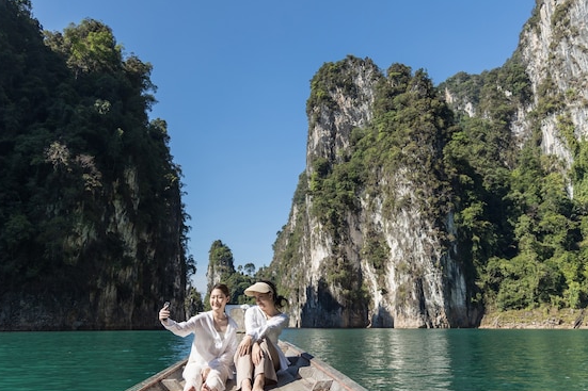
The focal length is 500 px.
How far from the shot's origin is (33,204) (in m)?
29.8

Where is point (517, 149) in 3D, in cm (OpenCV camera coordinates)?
(2787, -574, 6247)

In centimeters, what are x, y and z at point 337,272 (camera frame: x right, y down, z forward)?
(449, 789, 5094)

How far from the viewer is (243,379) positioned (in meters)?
4.28

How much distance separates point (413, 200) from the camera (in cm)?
4744

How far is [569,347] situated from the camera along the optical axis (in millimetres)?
17736

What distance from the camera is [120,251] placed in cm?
3438

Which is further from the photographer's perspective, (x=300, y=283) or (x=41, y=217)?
(x=300, y=283)

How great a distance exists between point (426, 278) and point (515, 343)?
24.8 meters

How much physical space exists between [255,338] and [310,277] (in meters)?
52.4

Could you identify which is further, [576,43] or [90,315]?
[576,43]

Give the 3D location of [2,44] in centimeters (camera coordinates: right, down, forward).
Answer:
(-1991, -1036, 3362)

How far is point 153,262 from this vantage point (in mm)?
39973

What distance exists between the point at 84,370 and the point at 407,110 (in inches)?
1799

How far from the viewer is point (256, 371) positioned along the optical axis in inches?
172

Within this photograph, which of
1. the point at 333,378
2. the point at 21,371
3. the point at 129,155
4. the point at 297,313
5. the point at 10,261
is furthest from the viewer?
the point at 297,313

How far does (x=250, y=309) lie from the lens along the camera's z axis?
16.0 feet

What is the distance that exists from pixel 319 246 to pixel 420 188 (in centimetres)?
1333

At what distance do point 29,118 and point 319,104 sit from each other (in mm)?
38412

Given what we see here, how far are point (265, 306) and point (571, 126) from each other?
2195 inches

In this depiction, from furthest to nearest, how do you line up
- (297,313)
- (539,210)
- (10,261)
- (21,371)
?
(297,313), (539,210), (10,261), (21,371)

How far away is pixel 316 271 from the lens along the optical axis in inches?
2129

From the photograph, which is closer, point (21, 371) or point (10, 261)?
point (21, 371)
